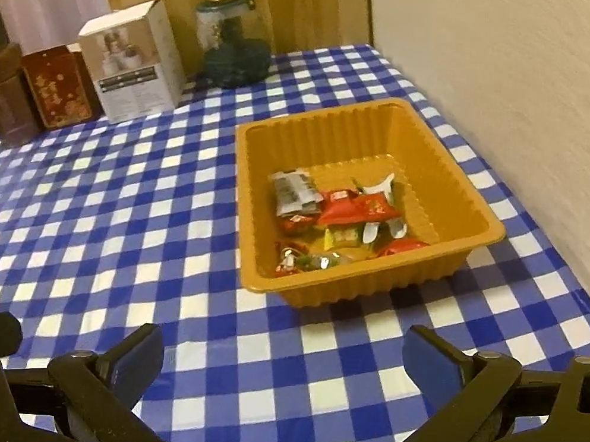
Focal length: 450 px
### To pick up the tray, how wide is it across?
0.220 m

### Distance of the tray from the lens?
0.371 m

